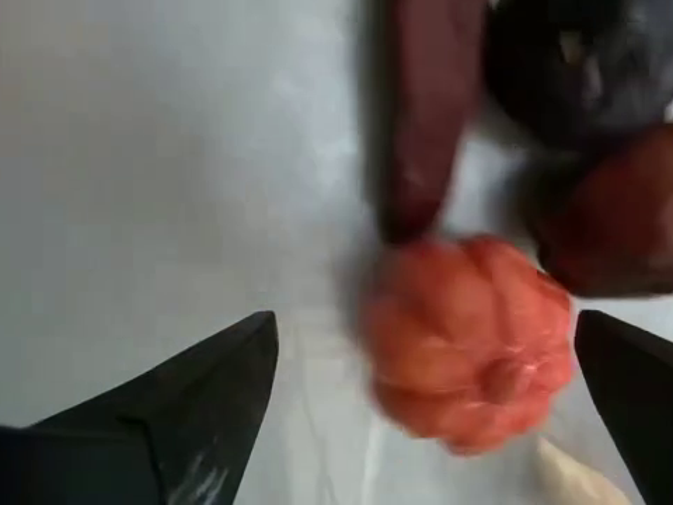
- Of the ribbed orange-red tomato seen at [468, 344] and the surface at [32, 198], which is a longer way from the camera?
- The surface at [32, 198].
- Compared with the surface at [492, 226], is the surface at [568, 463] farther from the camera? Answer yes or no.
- Yes.
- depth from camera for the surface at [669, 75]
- 12.6 centimetres.
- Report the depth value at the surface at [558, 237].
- 15.8 centimetres.
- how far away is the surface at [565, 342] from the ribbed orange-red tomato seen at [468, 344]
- 4.1 centimetres.
